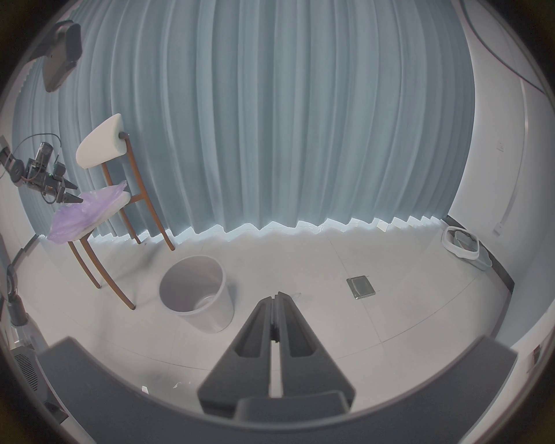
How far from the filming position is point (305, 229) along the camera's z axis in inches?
39.32

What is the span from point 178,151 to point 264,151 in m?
0.44

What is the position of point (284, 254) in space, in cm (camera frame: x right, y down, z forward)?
(4.0, 17.4, 81.3)

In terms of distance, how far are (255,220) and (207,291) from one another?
50.1cm

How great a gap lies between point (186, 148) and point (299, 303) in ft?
2.98

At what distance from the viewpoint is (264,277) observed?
2.245 feet

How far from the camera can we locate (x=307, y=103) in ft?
2.01

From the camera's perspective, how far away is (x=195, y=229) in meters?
0.88

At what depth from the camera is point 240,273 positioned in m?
0.70

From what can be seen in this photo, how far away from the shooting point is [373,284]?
61.6 cm

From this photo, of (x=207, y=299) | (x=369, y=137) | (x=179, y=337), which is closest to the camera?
(x=179, y=337)

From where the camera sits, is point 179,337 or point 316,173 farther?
point 316,173

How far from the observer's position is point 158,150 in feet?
2.06

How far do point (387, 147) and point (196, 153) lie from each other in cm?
110.1

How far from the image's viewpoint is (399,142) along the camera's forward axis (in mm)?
685

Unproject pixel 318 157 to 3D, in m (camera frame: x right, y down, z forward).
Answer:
(0.226, -0.357, 0.768)

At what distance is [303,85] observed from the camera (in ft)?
1.74

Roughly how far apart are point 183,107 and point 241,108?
28.5 cm

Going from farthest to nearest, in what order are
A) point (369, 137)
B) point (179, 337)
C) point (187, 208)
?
point (187, 208) → point (369, 137) → point (179, 337)

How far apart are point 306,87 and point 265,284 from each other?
948 millimetres

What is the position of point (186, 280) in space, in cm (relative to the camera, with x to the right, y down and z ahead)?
(-34.1, 21.6, 48.9)

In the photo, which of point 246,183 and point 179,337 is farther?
point 246,183

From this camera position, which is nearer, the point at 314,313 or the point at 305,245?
the point at 314,313
